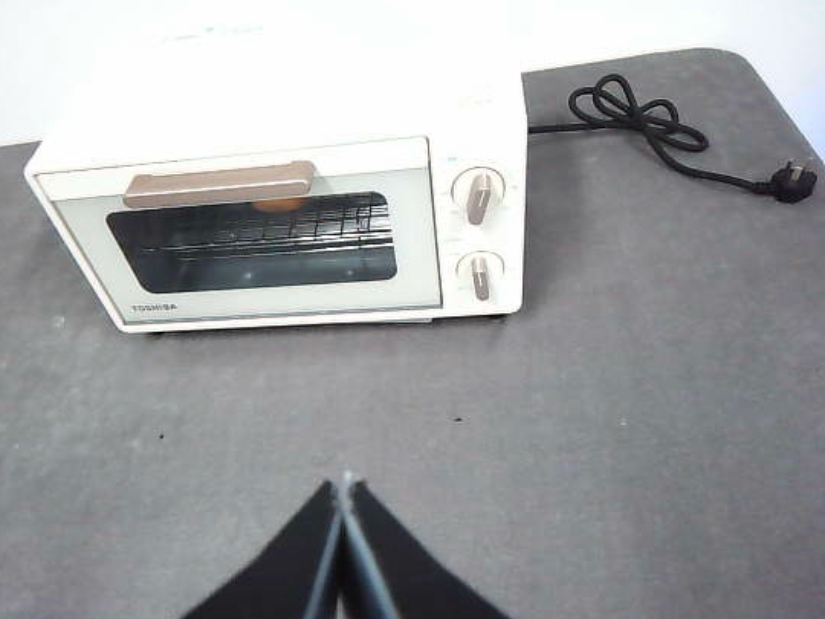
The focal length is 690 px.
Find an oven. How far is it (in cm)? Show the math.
Position in the image: (292, 168)
Endpoints: (41, 203), (523, 183)
Size in the image = sqrt((523 - 41)**2 + (203 - 183)**2) = 482 px
Actual size ~ 35.4 cm
Distance from the camera = focal length * actual size / size in the image = 690 * 35.4 / 482 = 50.7 cm
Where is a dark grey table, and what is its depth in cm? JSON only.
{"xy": [611, 428], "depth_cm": 51.7}
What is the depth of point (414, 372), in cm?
58.0
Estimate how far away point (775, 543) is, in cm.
44.3
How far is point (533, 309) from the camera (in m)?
0.607
